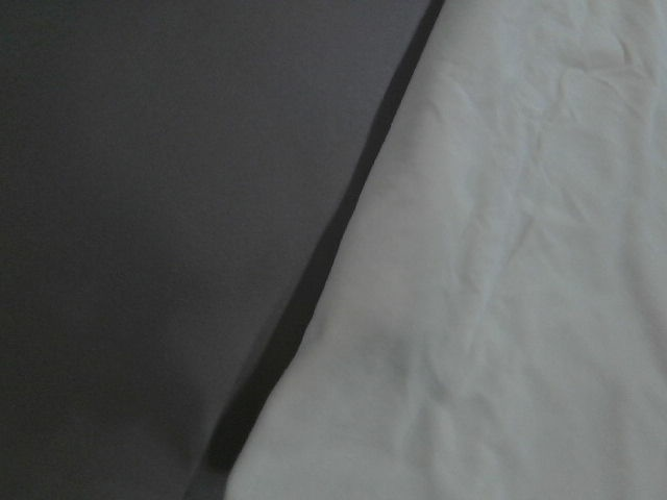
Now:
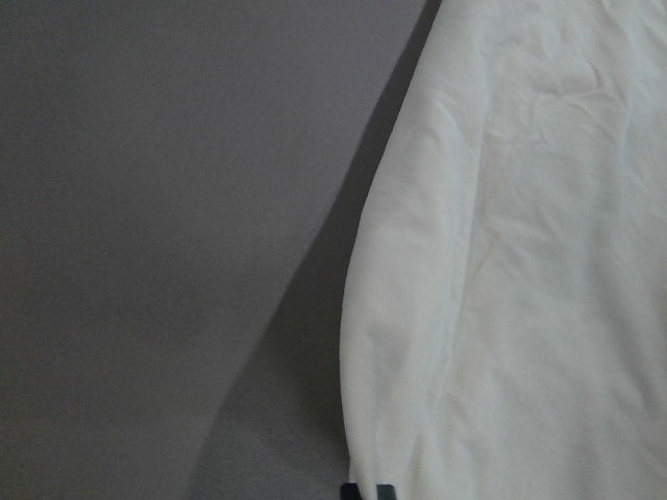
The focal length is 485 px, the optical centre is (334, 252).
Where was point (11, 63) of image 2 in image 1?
out of view
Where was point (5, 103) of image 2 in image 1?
out of view
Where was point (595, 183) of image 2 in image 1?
[625, 166]
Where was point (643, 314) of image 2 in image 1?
out of view
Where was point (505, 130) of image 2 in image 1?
[534, 105]
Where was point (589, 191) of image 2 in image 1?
[618, 174]
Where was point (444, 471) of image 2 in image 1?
[471, 479]
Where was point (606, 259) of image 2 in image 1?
[635, 248]
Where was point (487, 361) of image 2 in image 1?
[516, 357]
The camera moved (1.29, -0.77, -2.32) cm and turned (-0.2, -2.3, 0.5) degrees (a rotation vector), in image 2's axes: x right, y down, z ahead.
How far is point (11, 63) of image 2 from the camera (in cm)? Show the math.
Match in image 1: out of view, so can't triangulate
Depth by eye ≈ 17.3 cm
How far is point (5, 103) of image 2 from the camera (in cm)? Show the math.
Match in image 1: out of view, so can't triangulate
Depth by eye ≈ 17.1 cm
